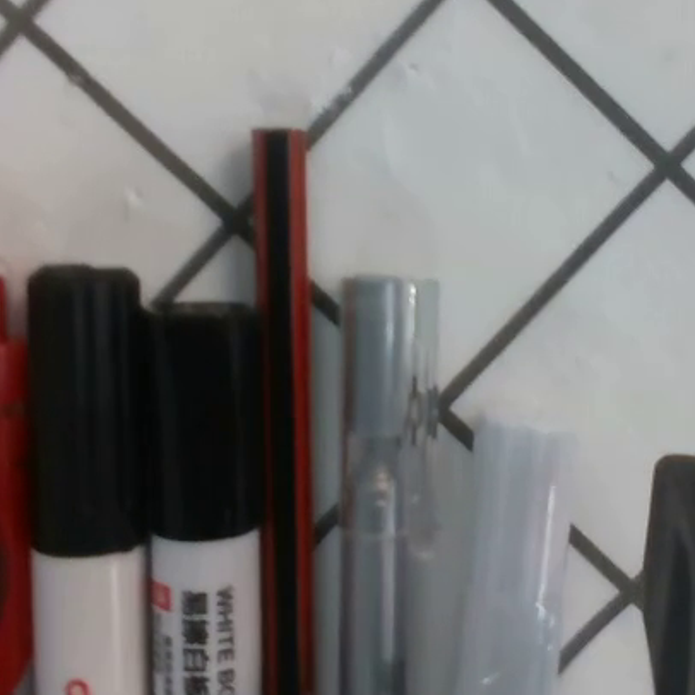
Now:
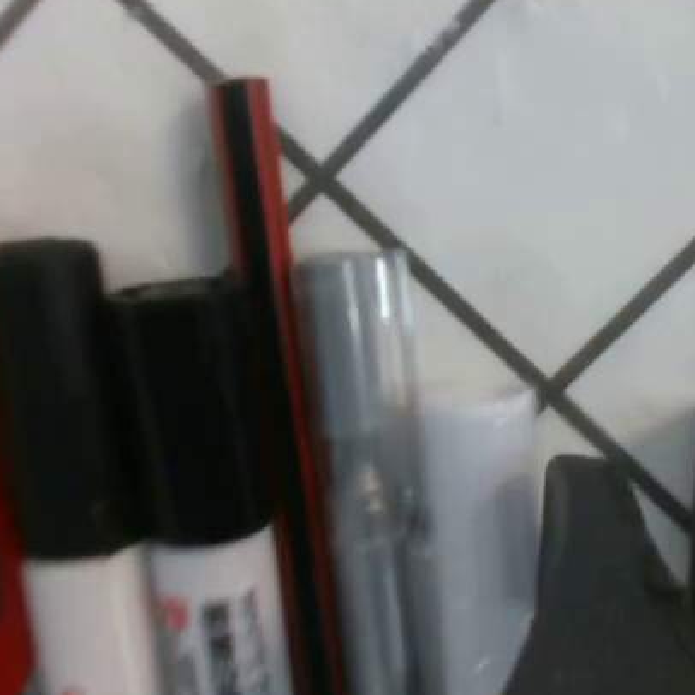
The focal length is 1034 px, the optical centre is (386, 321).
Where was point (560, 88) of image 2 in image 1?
[438, 144]
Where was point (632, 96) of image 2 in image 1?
[498, 151]
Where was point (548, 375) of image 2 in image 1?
[440, 390]
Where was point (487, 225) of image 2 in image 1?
[378, 260]
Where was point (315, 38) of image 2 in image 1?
[228, 101]
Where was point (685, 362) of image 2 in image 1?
[551, 378]
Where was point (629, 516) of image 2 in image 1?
on the gripper
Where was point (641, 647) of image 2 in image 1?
on the gripper
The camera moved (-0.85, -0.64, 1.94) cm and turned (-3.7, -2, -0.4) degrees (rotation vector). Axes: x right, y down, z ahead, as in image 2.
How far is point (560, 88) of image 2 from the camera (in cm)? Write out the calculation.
Match in image 1: (438, 144)
Lens distortion: small
Without the rotation = (438, 144) rotated by (3.7, 2, 0.4) degrees = (477, 74)
Disparity in x = 477 - 560 = -83 px
Pixels from centre = 477 - 386 = 91 px
Depth = (focal length × move right - pixels from centre × move ahead) / disparity = (1034 × (-0.85) - 91 × 1.94) / (-83) = (-878.9 - 176.54) / (-83) = -1055.44 / (-83) = 12.7 cm
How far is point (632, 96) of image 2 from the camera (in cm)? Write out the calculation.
Match in image 1: (498, 151)
Lens distortion: small
Without the rotation = (498, 151) rotated by (3.7, 2, 0.4) degrees = (538, 82)
Disparity in x = 538 - 632 = -94 px
Pixels from centre = 538 - 386 = 152 px
Depth = (focal length × move right - pixels from centre × move ahead) / disparity = (1034 × (-0.85) - 152 × 1.94) / (-94) = (-878.9 - 294.88) / (-94) = -1173.78 / (-94) = 12.5 cm
